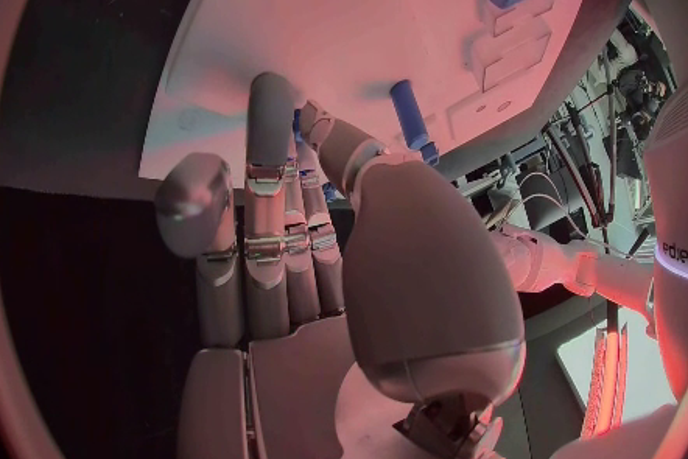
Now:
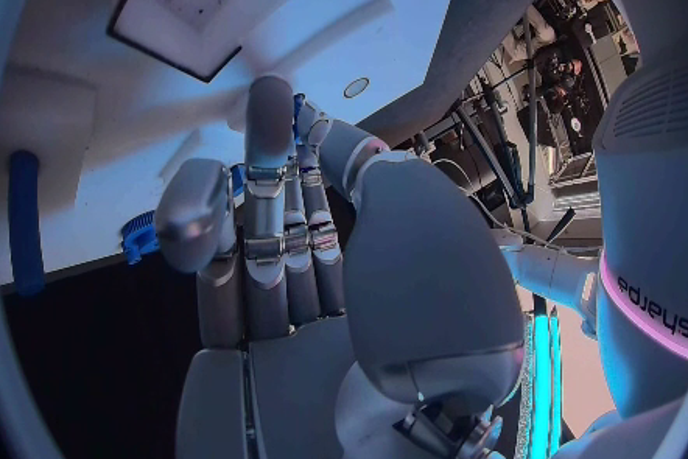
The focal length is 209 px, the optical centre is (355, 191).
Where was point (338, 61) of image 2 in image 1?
[503, 91]
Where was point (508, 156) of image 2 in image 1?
[592, 176]
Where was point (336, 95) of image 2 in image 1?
[492, 109]
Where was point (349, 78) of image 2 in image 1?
[502, 100]
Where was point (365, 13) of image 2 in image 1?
[521, 70]
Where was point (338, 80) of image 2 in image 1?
[498, 100]
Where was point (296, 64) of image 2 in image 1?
[490, 90]
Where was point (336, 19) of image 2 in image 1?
[511, 72]
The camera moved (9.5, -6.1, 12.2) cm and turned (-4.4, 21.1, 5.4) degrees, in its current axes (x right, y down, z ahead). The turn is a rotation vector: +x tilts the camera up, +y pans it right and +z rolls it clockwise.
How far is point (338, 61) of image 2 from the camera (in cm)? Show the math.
In image 1: (503, 91)
Lens distortion: too large to triangulate
Depth by eye: about 12.2 cm
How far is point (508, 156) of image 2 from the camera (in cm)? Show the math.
In image 1: (592, 176)
Lens distortion: too large to triangulate
Depth by eye: about 58.0 cm
